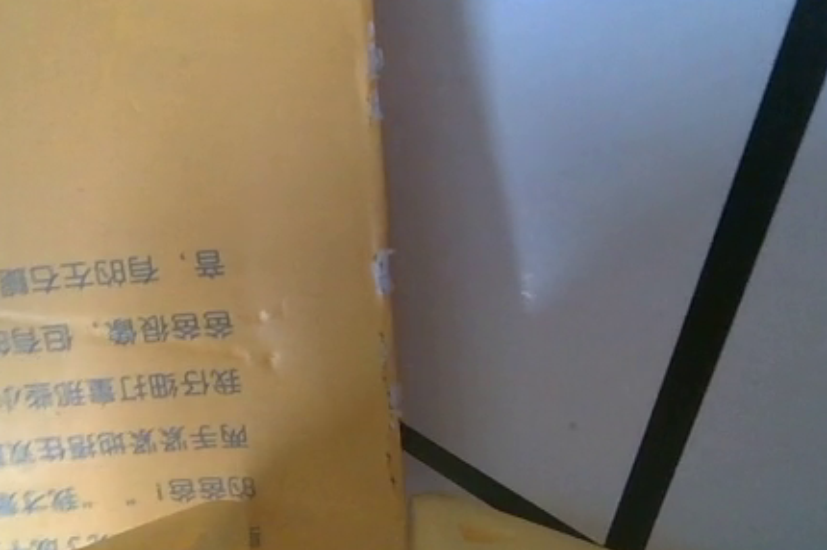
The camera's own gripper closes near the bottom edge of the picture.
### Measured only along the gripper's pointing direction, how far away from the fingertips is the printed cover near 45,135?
0.006 metres

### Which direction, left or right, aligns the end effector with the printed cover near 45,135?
left

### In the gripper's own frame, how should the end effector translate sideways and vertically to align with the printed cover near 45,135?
left 0.029 metres; up 0.049 metres

